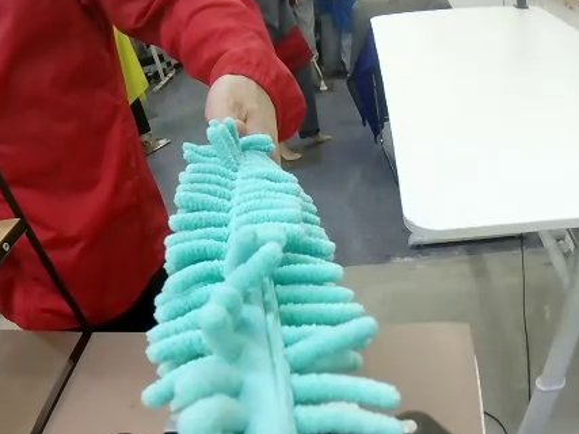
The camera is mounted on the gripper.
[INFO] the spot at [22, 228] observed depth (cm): 41.0
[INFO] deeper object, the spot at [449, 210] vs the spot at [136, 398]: spot at [449, 210]
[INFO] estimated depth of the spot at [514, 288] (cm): 149.1
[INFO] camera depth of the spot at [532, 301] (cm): 142.4
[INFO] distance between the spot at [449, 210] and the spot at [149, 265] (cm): 45.5
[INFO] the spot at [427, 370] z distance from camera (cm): 38.8
